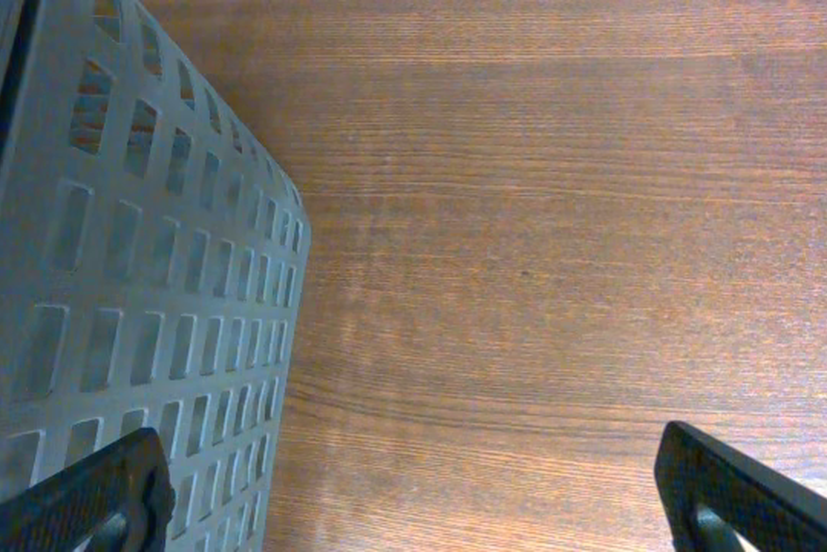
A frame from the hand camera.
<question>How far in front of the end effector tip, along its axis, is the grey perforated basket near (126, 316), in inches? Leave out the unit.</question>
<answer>3.1</answer>
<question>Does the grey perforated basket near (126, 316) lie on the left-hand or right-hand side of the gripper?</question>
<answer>left</answer>
